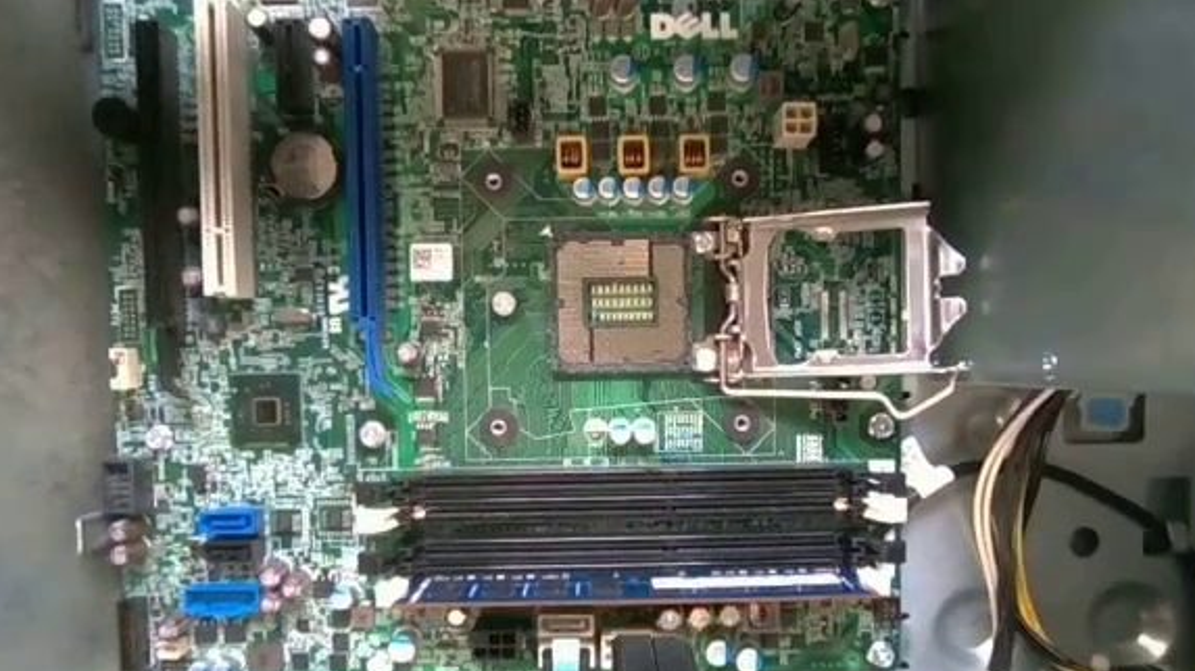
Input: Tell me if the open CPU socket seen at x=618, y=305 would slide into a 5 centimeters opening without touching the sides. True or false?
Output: true
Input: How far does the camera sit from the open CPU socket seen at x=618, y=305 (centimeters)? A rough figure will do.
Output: 25 centimeters
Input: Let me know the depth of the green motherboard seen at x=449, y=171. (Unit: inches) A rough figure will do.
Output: 10 inches
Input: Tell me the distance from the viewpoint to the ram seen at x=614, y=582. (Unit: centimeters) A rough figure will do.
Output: 24 centimeters
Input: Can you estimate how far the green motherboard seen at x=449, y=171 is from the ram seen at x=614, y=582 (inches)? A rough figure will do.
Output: 5 inches
